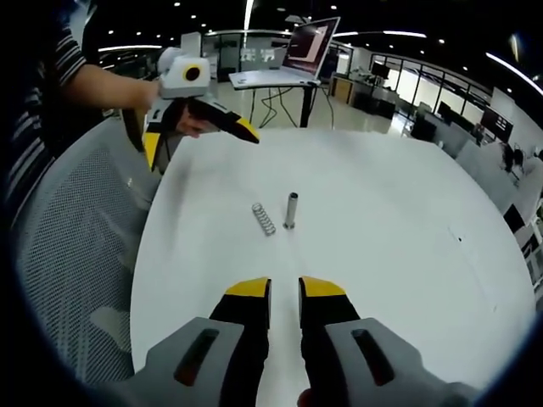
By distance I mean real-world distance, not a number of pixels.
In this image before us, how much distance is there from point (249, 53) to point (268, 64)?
2.200 ft

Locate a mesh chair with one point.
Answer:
[76,255]

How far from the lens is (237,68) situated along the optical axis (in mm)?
4087

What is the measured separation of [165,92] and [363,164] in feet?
1.423

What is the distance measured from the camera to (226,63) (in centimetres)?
392.8

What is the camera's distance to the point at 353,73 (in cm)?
387.8

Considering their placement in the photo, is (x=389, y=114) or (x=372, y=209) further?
(x=389, y=114)

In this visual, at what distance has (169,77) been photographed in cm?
16.5

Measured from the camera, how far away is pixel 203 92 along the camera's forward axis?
0.224 m

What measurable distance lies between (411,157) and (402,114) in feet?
17.133

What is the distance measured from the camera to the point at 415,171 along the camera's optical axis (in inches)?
16.46

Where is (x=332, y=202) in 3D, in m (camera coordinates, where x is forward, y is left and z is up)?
(0.293, -0.089, -0.002)

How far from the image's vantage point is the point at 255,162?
366 millimetres

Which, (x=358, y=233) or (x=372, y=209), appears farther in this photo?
(x=372, y=209)

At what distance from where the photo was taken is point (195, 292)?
16.8 centimetres

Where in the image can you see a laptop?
[309, 46]

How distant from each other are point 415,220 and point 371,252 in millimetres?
146

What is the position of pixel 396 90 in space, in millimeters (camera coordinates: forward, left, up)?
(3748, -3529, 3327)

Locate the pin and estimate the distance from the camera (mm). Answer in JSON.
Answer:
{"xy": [291, 209], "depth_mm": 222}

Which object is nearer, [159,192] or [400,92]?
[159,192]
